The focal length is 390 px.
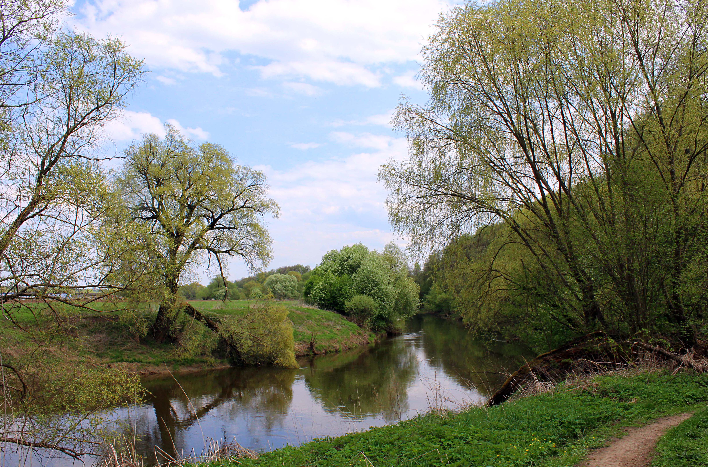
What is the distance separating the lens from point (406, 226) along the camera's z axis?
12805mm

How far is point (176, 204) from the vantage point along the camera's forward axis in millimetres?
21734

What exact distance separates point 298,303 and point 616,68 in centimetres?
3150

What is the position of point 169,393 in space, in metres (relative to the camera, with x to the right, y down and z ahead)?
(-7.97, 6.90, 16.91)

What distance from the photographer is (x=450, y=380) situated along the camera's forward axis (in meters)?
17.0

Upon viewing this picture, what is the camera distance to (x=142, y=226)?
36.1ft

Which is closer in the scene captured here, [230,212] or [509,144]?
[509,144]

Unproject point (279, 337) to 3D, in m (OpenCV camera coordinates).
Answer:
(-4.24, 5.91, 22.36)

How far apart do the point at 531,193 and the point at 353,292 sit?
28.7 meters

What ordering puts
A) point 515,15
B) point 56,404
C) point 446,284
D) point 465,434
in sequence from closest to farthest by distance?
1. point 465,434
2. point 56,404
3. point 515,15
4. point 446,284

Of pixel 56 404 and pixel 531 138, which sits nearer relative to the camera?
pixel 56 404

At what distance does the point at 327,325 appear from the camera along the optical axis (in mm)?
33125

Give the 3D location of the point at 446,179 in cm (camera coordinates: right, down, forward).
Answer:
(294, -170, 1242)

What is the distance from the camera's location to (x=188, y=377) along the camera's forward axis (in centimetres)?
2016

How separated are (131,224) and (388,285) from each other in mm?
31503

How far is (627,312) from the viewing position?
1052cm

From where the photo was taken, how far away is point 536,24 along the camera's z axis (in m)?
11.1

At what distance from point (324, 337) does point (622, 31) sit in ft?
83.6

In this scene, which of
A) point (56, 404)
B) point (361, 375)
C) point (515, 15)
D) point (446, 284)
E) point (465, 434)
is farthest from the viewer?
point (361, 375)

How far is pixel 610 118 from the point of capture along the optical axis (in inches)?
438

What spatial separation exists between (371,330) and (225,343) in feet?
59.1

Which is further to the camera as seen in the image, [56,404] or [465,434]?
[56,404]

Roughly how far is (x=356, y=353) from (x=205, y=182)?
15.8 m
